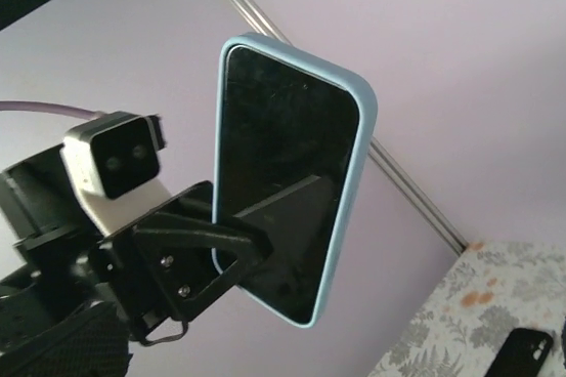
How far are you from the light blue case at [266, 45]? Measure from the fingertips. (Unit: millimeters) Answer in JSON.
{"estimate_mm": 124}
